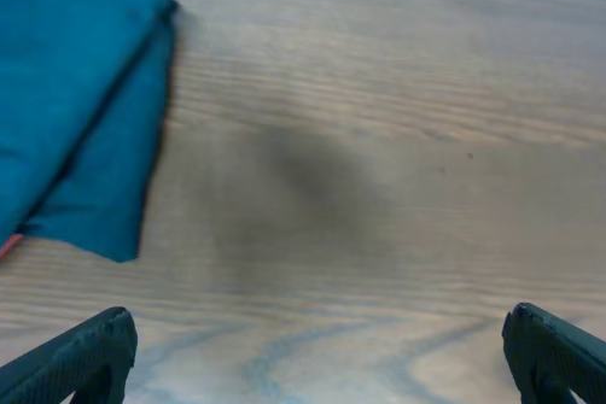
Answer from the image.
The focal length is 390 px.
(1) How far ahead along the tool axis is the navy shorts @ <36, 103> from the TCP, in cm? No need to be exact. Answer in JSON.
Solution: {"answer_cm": 19}
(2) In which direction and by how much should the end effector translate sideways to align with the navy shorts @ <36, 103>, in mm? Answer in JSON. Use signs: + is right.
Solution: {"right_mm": -195}
